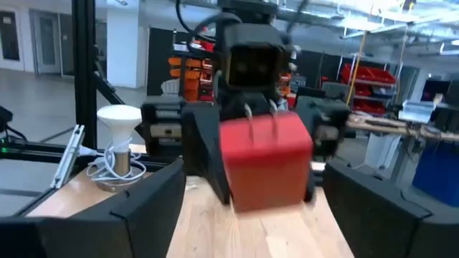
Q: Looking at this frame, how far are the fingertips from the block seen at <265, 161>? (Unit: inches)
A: I estimate 0.4 in.
